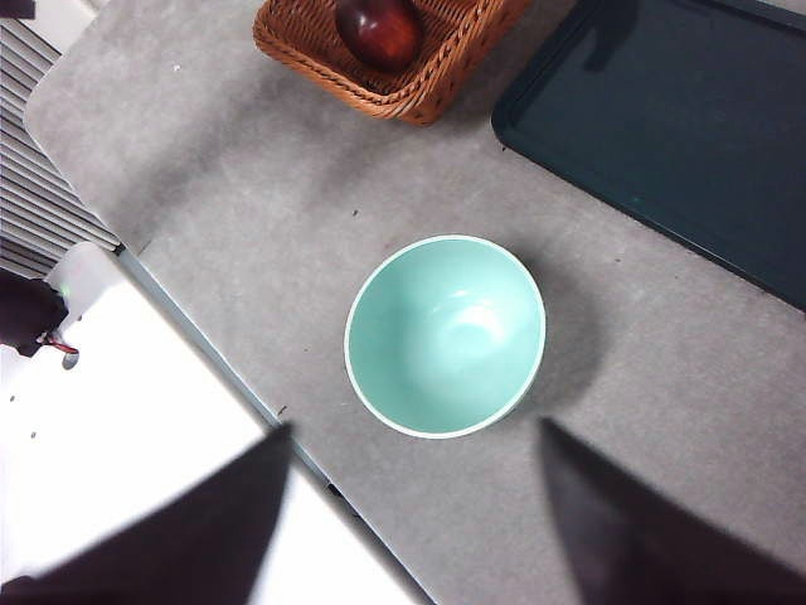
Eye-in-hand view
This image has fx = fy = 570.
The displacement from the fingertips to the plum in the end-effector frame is 2.6 centimetres to the left, 10.5 centimetres up and 36.5 centimetres forward.
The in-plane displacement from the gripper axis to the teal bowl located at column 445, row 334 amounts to 2.1 centimetres to the right and 8.4 centimetres down.
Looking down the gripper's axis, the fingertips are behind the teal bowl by 23.6 centimetres.
